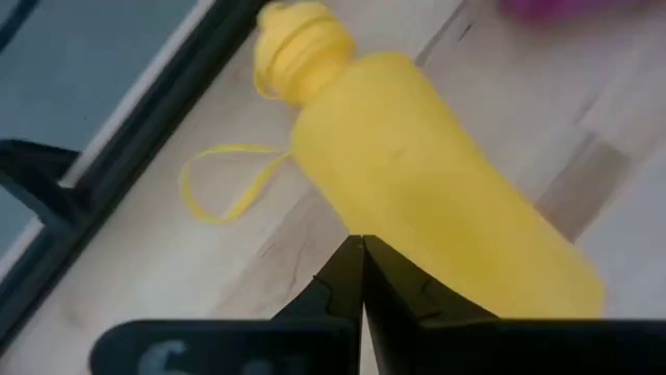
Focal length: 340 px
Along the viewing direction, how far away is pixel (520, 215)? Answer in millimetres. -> 142mm.
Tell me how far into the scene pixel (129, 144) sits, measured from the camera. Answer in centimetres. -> 20.9cm.
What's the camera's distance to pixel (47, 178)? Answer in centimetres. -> 20.4cm.
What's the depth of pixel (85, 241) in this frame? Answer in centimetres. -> 21.9cm.
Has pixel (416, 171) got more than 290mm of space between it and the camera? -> No.
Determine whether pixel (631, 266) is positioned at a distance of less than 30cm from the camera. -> Yes.
